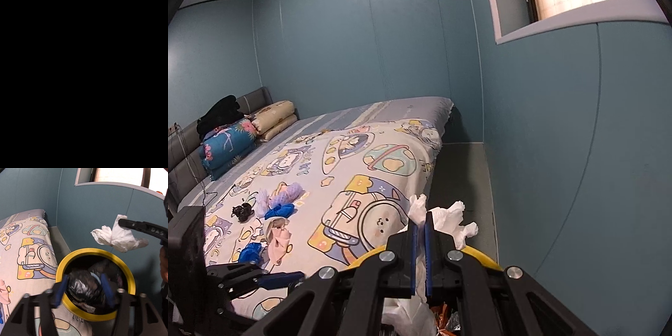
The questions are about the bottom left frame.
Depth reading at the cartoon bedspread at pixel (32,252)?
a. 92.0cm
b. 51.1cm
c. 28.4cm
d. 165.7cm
c.
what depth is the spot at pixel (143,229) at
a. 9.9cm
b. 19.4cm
a.
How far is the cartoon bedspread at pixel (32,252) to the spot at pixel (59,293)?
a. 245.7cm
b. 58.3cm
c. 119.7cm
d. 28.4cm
d.
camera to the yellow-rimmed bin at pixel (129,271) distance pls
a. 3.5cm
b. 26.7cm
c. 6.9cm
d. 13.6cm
b.
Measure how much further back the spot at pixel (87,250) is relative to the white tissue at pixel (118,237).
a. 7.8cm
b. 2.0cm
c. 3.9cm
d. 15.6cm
d.
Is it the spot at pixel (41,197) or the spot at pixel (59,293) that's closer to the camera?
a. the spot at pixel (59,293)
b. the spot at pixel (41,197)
a.
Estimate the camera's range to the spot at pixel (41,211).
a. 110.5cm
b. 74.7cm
a.
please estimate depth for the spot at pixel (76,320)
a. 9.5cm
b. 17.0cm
b.
